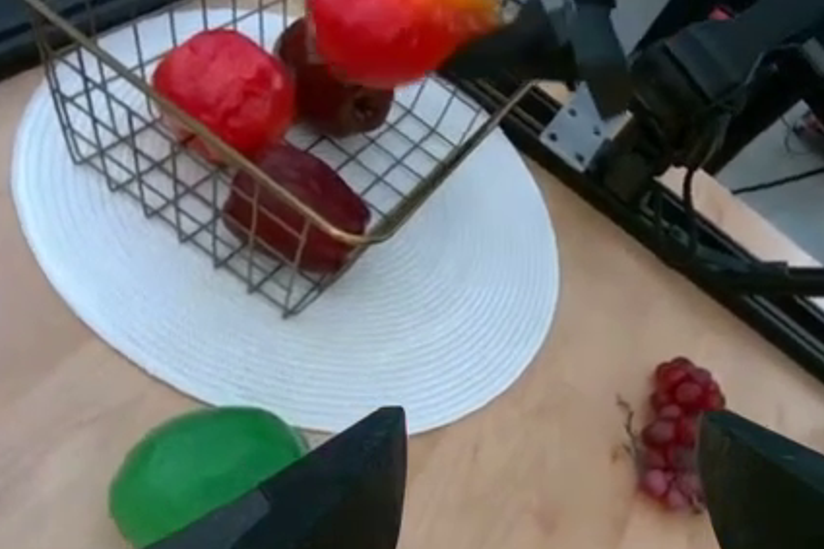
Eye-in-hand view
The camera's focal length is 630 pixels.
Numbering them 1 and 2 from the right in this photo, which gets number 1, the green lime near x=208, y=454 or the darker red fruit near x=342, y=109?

the darker red fruit

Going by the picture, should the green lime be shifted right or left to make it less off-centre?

right

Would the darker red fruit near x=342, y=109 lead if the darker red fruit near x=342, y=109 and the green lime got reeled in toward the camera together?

no

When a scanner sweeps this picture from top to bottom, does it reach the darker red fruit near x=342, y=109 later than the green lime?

no

